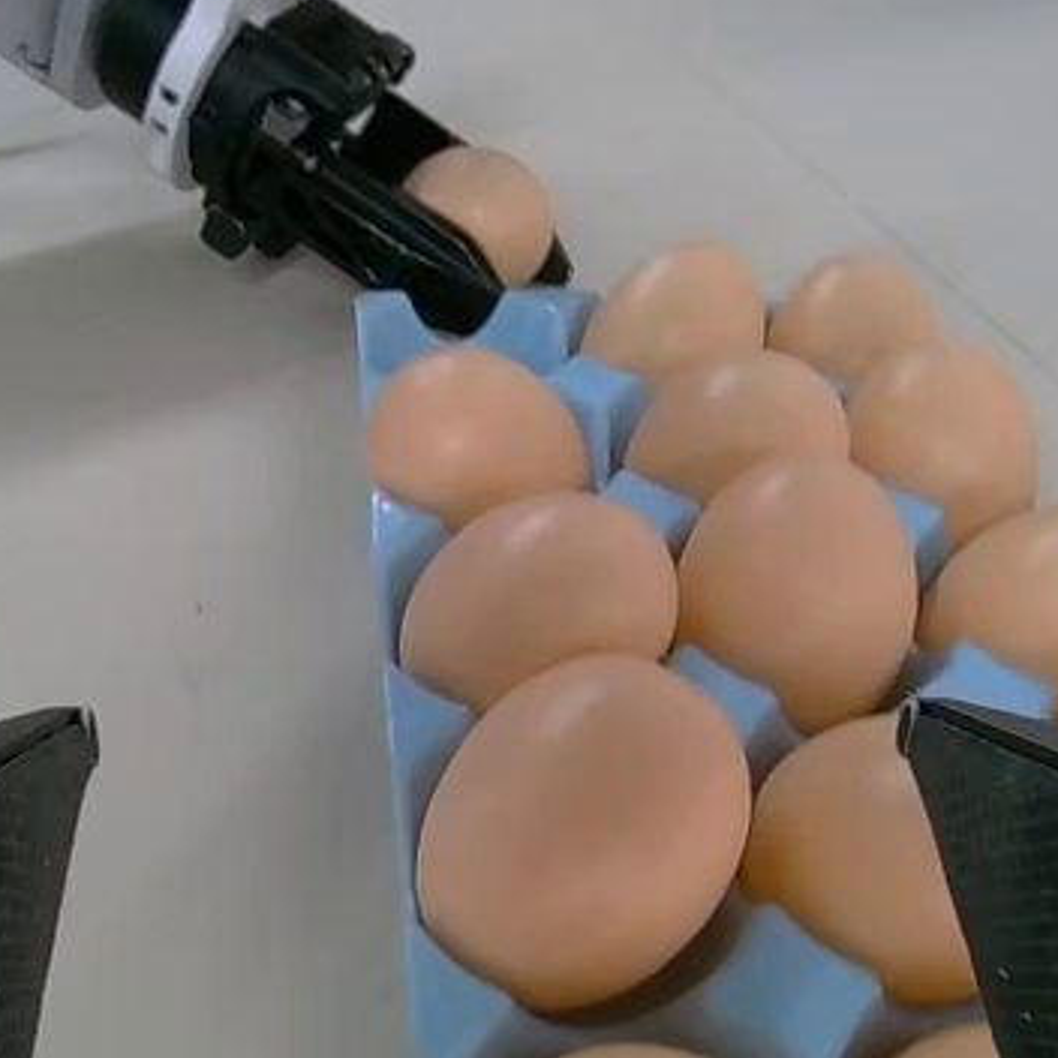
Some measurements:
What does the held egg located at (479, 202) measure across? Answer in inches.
1.5 inches
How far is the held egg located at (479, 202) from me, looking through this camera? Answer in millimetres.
311 millimetres
